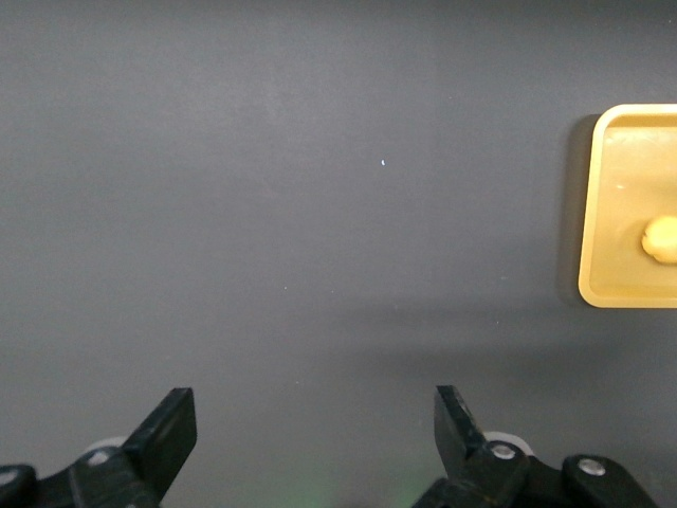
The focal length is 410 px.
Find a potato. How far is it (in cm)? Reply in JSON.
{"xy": [661, 238], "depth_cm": 55.0}
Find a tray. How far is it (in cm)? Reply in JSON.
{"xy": [619, 212], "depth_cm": 55.4}
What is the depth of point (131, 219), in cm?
57.4
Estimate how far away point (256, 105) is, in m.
0.545
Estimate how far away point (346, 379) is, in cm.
60.6
